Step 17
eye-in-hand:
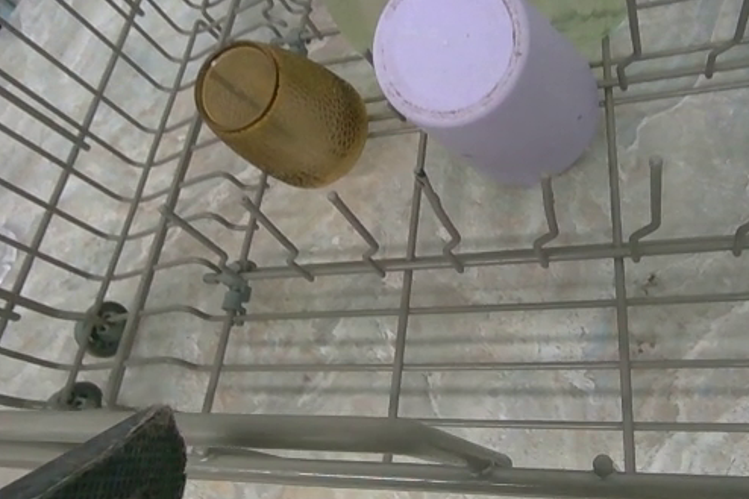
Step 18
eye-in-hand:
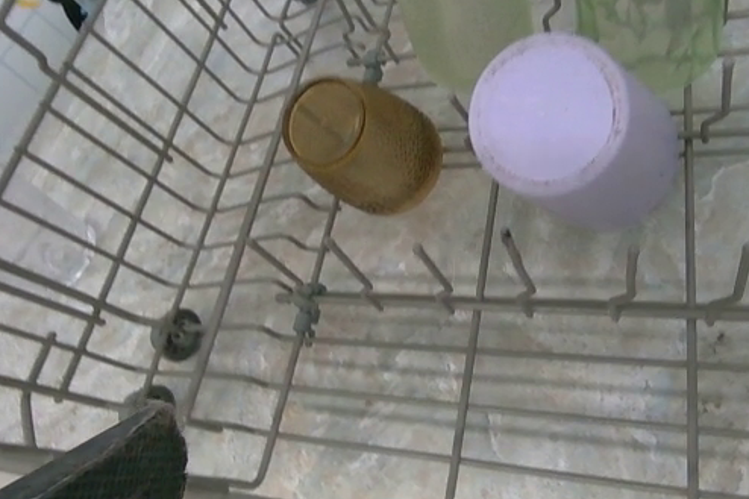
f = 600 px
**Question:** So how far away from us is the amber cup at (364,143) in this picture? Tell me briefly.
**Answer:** Depth: 30.2 centimetres.

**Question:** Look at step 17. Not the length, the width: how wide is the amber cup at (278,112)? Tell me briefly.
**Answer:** Something like 6.4 centimetres.

